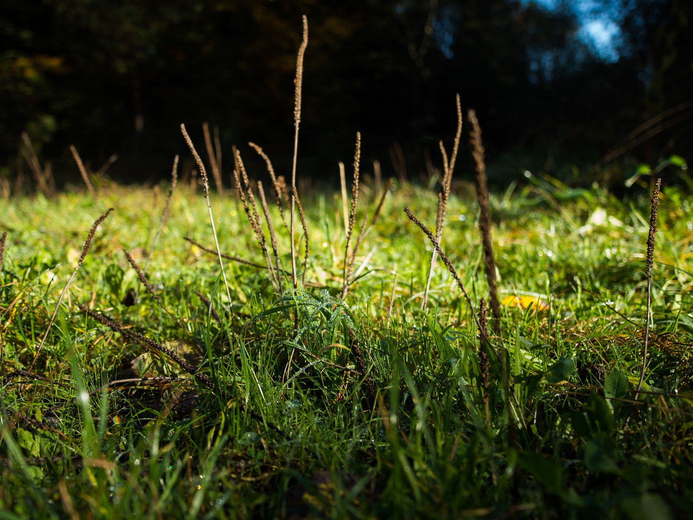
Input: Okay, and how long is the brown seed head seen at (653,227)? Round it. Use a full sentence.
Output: The overall length of the brown seed head seen at (653,227) works out to 7 centimetres.
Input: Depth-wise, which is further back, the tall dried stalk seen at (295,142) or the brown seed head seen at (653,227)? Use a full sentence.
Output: Between the tall dried stalk seen at (295,142) and the brown seed head seen at (653,227), the more distant from the lens is the tall dried stalk.
